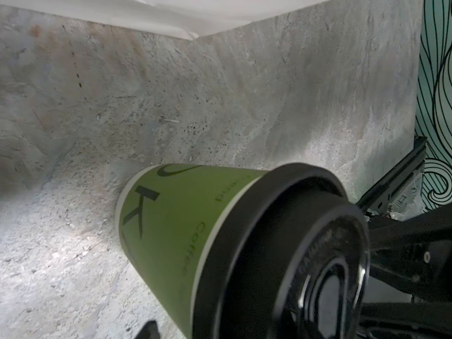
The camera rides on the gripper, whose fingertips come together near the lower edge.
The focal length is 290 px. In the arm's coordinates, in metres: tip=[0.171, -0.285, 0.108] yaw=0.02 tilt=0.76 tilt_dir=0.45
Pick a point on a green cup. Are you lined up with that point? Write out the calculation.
Green cup: at (176, 200)
Going straight down, the gripper lands at: (220, 337)
Error right in the image: about 0.008 m, ignoring height (the point only appears left of the landing spot because of the viewpoint)
Error up in the image: about 0.034 m
Image right, in the arm's axes = (cos(yaw), sin(yaw)) = (cos(0.02), sin(0.02)) = (1.000, 0.020)
Image up, in the arm's axes = (-sin(yaw), cos(yaw)) = (-0.020, 1.000)
Move = error right * image right + error up * image up = 0.008 * (1.000, 0.020) + 0.034 * (-0.020, 1.000) = (0.007, 0.034) m
Goal = tip + move = (0.171, -0.285) + (0.007, 0.034) = (0.178, -0.251) m
Length of the move = sqrt(0.007^2 + 0.034^2) = 0.035 m
Lined up (within 0.02 m)? 0.035 >= 0.02, so no
